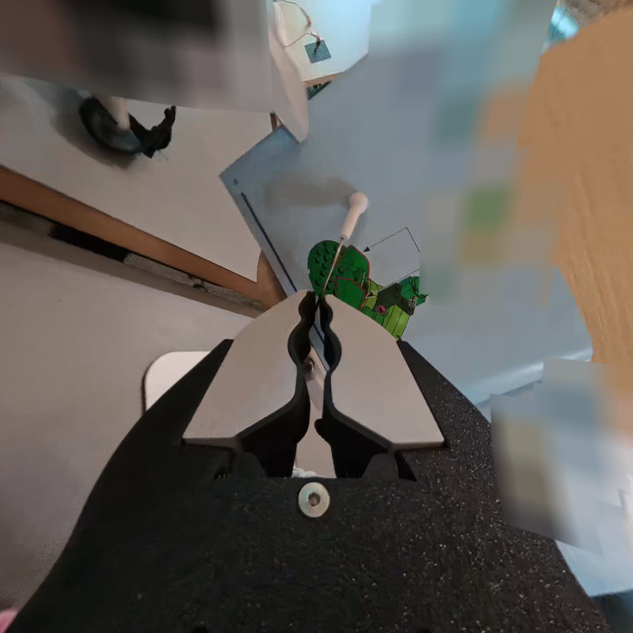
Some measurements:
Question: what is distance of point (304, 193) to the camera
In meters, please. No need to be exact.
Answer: It's about 0.14 m away.

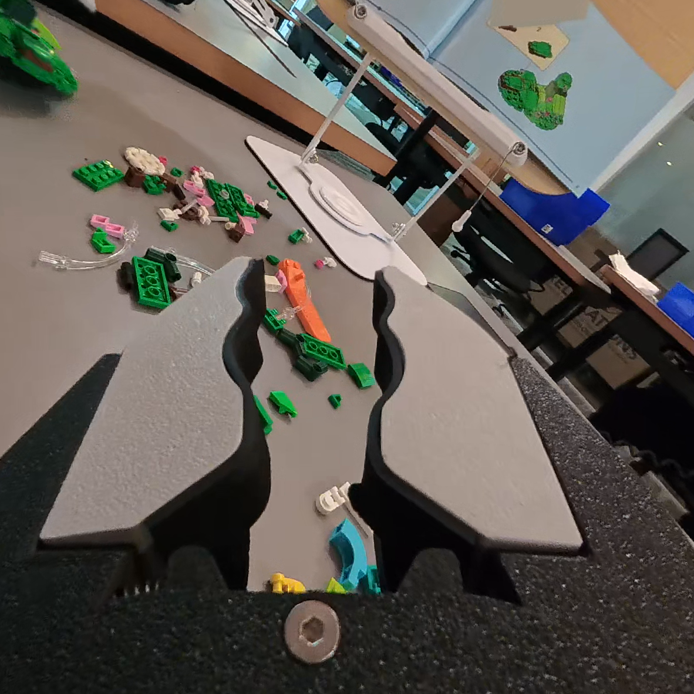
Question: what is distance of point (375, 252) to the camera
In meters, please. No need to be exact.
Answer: It's about 0.50 m away.

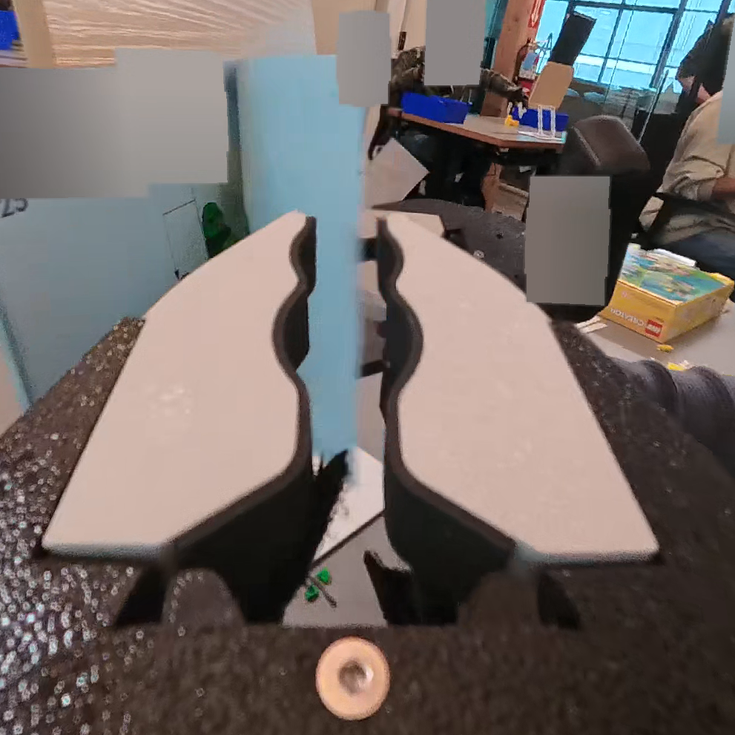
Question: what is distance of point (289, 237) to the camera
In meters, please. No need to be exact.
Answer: It's about 0.11 m away.

